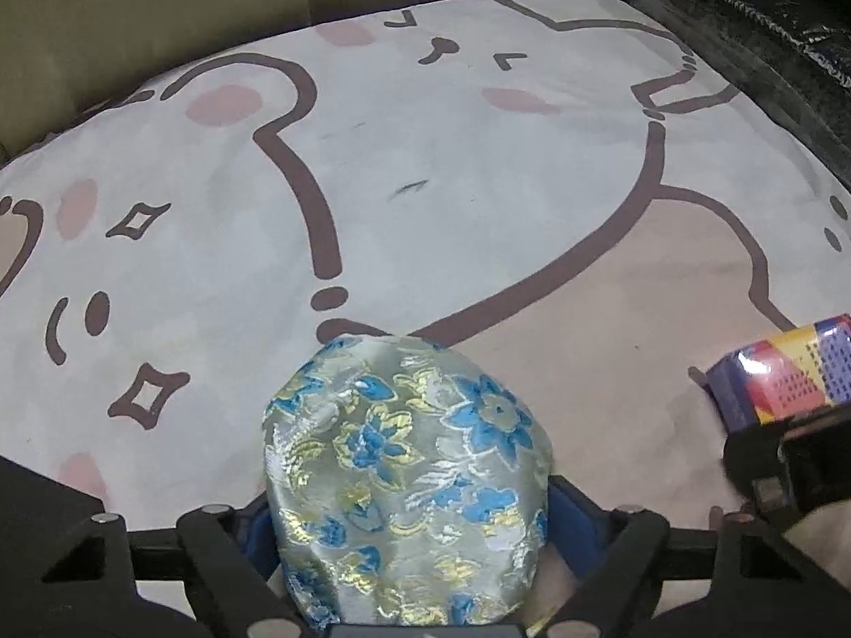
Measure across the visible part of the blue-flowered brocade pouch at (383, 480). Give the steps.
Physical span ≈ 6.5 cm
Opposite edges: (267, 483), (546, 477)
Span in pixels = sqrt((546 - 267)^2 + (483 - 477)^2) = 279 px
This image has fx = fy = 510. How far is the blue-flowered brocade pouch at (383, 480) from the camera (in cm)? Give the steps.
Depth = focal length * physical span / span in pixels = 510 * 6.5 / 279 = 11.9 cm
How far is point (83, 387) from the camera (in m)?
0.162
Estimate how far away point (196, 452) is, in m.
0.149
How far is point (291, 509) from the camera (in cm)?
10.3
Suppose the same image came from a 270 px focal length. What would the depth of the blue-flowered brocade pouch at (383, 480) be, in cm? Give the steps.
Depth = focal length * physical span / span in pixels = 270 * 6.5 / 279 = 6.3 cm
